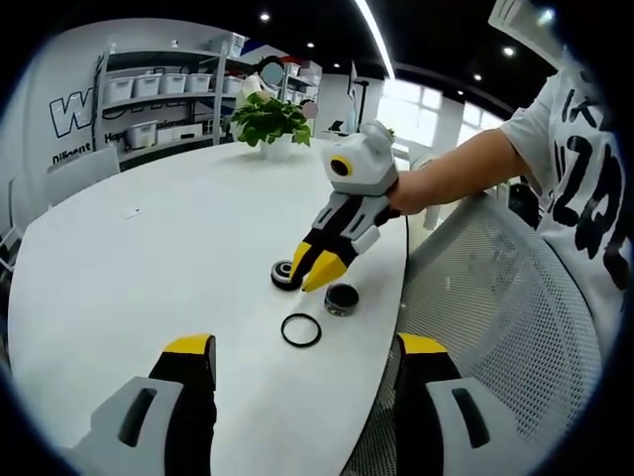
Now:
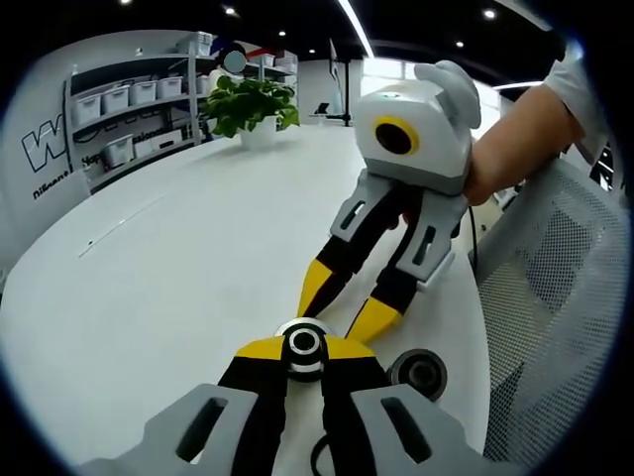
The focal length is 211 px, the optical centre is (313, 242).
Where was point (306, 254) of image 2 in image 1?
[297, 236]
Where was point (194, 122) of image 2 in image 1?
[216, 119]
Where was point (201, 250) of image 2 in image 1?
[232, 225]
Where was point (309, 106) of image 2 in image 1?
[325, 120]
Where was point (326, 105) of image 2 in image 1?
[340, 123]
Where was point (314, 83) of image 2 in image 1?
[334, 97]
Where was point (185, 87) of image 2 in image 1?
[212, 85]
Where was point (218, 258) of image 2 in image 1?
[244, 231]
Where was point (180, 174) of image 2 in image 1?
[209, 170]
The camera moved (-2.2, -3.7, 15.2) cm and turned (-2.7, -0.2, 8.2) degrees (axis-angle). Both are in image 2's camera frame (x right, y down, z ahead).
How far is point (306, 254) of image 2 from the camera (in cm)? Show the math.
Same point in image 1: (297, 236)
Lens distortion: small
With the camera's turn undone = (297, 236) rotated by (2.7, 0.2, -8.2) degrees = (296, 228)
Parallax in y = 228 - 254 = -26 px
Pixels from centre = 228 - 242 = -14 px
Depth = (focal length * move down - pixels from centre * move ahead) / parallax = (211 * (-3.7) - (-14) * 15.2) / (-26) = (-780.7 - (-212.8)) / (-26) = -567.9 / (-26) = 21.8 cm
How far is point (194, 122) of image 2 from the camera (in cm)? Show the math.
Same point in image 1: (216, 119)
Lens distortion: too large to triangulate
Depth by eye: about 179.2 cm
